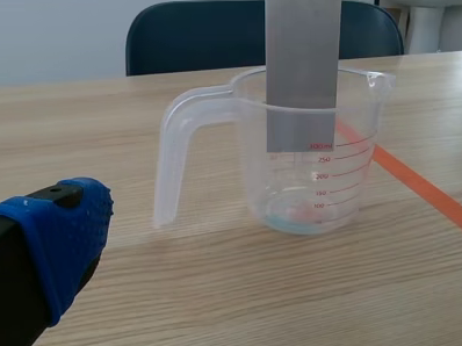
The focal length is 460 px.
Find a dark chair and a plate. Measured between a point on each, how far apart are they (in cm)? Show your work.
Dark chair: at (245, 30), depth ~ 71.8 cm
Plate: at (304, 30), depth ~ 25.6 cm
Offset in the image plane ~ 18.3 cm
Depth offset = 71.8 - 25.6 = 46.2 cm
Total distance = sqrt(offset in the image plane**2 + depth offset**2) = sqrt(18.3**2 + 46.2**2) = 49.7 cm
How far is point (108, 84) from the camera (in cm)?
57.2
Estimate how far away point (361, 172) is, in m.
0.268
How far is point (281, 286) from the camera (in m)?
0.239
